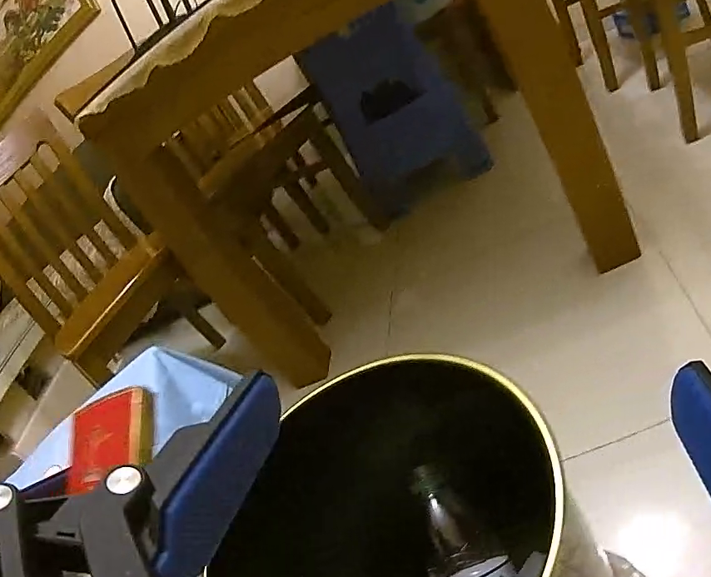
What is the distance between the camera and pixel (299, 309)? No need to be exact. 119 centimetres.
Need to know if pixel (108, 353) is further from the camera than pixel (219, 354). No.
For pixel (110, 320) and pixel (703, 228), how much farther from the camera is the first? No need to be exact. 17 centimetres.
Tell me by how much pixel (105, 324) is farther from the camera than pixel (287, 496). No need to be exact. 59 centimetres.
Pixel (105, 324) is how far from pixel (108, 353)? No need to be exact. 6 centimetres.
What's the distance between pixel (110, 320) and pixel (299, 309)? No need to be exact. 44 centimetres.
